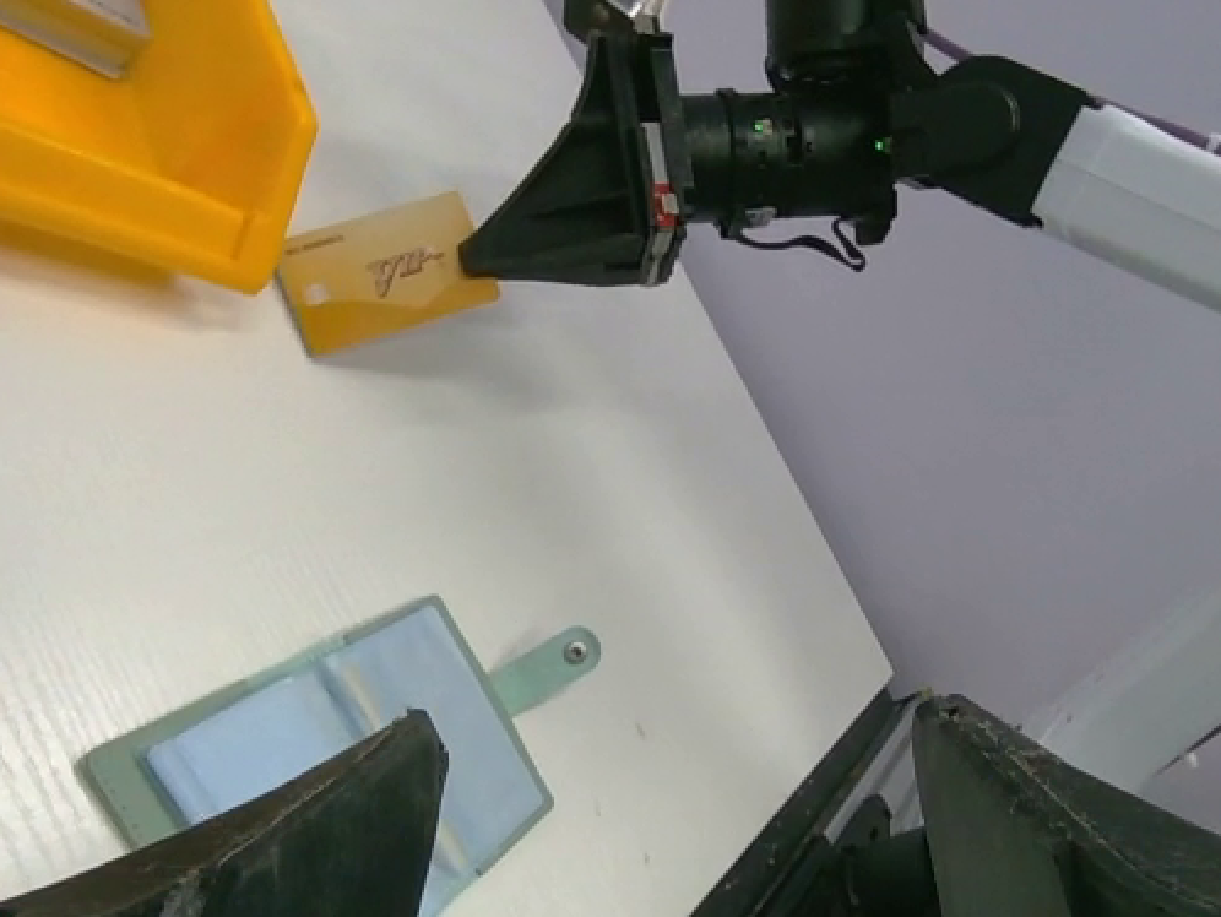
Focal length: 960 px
the gold card measured width (meters): 0.05
the gold card length (meters): 0.07
viewer distance to the gold card (meters): 0.42
